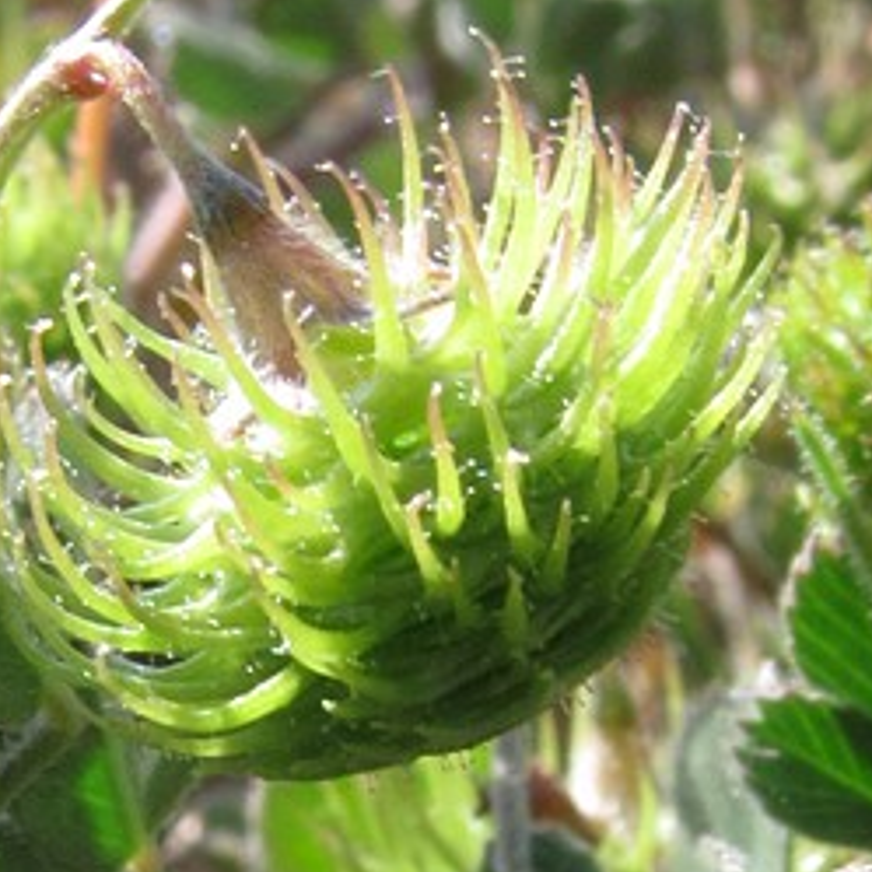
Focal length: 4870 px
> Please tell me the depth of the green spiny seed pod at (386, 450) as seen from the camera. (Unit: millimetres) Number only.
88
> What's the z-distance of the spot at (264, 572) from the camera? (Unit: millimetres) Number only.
86
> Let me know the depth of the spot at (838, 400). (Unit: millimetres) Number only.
105
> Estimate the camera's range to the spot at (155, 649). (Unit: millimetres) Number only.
88
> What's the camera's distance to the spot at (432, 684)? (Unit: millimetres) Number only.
86
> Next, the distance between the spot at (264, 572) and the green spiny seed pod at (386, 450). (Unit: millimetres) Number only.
4
